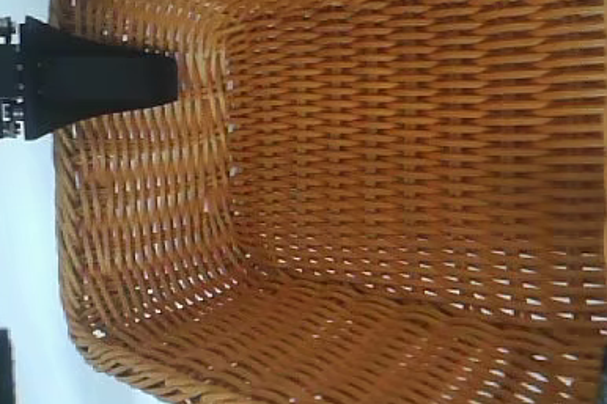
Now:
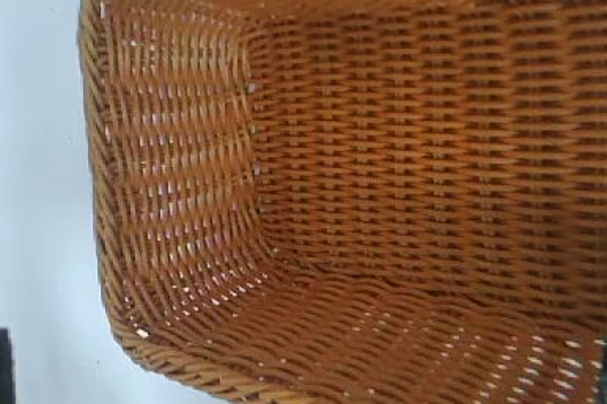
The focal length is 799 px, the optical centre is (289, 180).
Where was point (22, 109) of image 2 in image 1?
hidden
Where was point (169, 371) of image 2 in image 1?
[118, 373]
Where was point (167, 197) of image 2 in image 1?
[135, 194]
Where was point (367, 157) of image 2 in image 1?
[339, 156]
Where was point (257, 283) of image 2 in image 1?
[225, 289]
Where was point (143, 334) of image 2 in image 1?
[99, 334]
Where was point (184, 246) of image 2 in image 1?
[151, 246]
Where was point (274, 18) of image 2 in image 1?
[252, 12]
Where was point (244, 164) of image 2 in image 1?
[219, 164]
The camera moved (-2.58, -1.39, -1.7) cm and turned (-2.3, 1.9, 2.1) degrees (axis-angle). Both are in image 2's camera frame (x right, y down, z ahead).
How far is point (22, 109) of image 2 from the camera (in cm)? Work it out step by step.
Match in image 1: hidden, so can't triangulate
Depth by eye ≈ 66.7 cm
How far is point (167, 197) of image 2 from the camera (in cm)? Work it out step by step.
Match in image 1: (135, 194)
Lens distortion: small
Without the rotation = (135, 194) rotated by (2.3, -1.9, -2.1) degrees = (107, 168)
Disparity in x = 107 - 167 = -60 px
Pixels from centre = 107 - 289 = -182 px
Depth = (focal length × move right - pixels from centre × move ahead) / disparity = (799 × (-2.58) - (-182) × (-1.7)) / (-60) = (-2061.42 - 309.4) / (-60) = -2370.82 / (-60) = 39.5 cm
